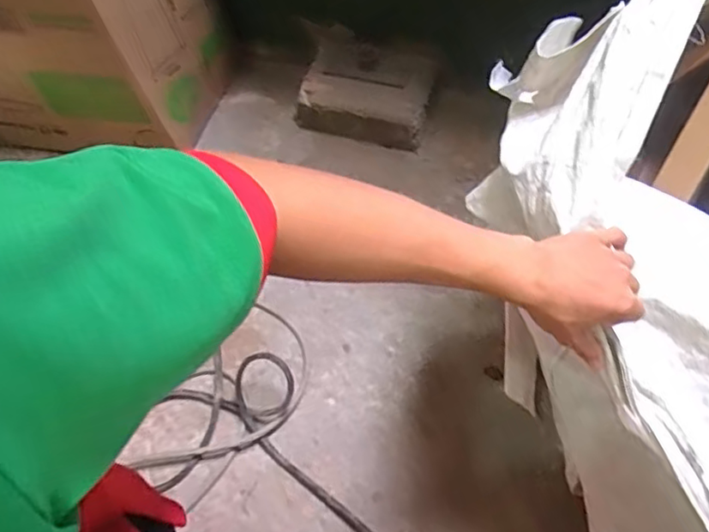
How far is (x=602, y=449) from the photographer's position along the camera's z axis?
676mm

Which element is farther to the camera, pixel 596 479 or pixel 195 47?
pixel 195 47

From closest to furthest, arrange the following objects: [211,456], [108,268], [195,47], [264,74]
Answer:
[108,268] → [211,456] → [195,47] → [264,74]

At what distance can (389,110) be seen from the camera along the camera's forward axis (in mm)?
1338

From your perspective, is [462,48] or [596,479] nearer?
[596,479]

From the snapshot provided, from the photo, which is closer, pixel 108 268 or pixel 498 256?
pixel 108 268

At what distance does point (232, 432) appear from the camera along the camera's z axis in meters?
1.09

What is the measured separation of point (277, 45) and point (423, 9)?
37.7cm

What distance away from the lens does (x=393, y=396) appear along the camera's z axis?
108.7cm

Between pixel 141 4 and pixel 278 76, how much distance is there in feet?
1.40

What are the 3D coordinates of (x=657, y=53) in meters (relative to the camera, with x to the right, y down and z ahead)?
(0.268, -0.185, 0.467)

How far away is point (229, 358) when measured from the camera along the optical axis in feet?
3.77

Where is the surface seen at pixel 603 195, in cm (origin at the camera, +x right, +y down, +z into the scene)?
(22.1, -6.2, 49.6)

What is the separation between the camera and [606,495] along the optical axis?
0.69 metres

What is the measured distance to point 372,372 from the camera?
111.2 cm

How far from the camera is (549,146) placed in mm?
525

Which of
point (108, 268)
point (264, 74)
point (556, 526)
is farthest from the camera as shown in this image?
point (264, 74)

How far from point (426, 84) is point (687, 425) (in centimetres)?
101.4

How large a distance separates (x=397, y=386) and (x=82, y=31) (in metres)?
0.94

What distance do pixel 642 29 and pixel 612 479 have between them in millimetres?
495

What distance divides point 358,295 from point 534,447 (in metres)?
0.41

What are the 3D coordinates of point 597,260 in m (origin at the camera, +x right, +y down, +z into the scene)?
(0.202, -0.005, 0.471)

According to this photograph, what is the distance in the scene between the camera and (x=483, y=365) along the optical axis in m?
1.07
